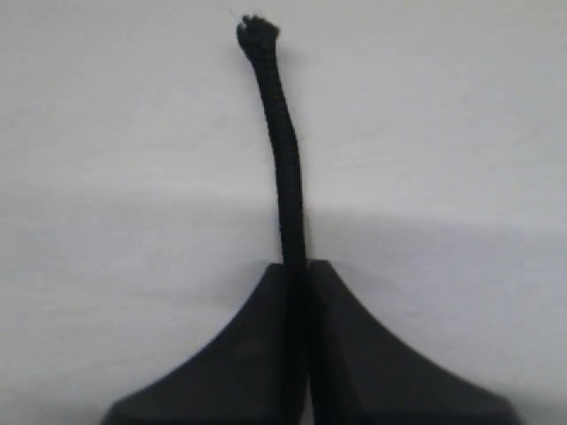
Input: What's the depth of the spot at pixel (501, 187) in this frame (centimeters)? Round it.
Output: about 12 centimeters
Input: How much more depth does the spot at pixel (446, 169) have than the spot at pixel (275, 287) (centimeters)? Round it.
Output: about 2 centimeters
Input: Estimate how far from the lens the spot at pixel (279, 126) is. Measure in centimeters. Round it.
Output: about 12 centimeters
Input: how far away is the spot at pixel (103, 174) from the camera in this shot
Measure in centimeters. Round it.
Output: about 13 centimeters
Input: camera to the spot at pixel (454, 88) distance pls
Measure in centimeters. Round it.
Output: about 12 centimeters
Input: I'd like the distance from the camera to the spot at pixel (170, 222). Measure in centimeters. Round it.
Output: about 12 centimeters
